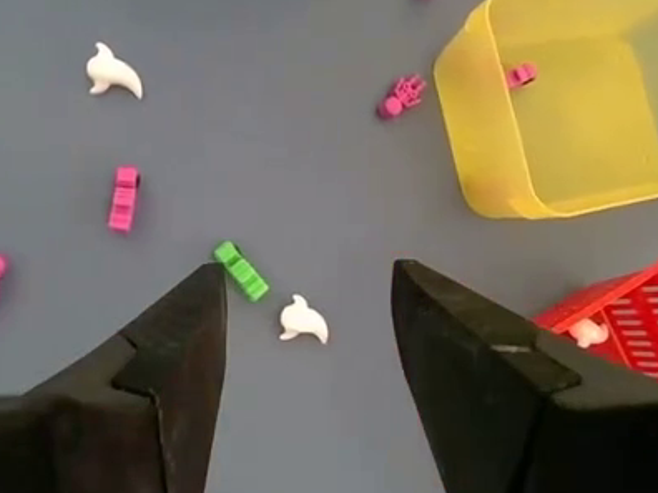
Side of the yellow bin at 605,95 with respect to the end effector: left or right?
right
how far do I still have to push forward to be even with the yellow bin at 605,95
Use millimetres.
280 millimetres
